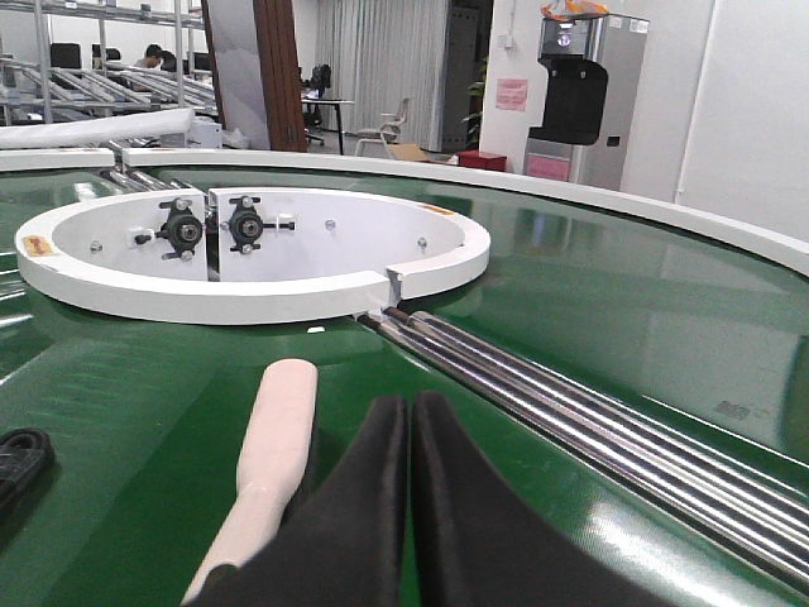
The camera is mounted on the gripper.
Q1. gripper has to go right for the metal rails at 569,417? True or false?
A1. true

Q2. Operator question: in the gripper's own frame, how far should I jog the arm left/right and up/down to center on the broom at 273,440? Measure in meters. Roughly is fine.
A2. left by 0.07 m and down by 0.14 m

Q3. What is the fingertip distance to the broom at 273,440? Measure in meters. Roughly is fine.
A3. 0.25 m

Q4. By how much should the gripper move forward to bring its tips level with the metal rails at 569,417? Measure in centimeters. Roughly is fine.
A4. 33 cm

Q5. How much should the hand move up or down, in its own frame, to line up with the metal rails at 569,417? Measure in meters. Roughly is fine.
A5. down by 0.21 m

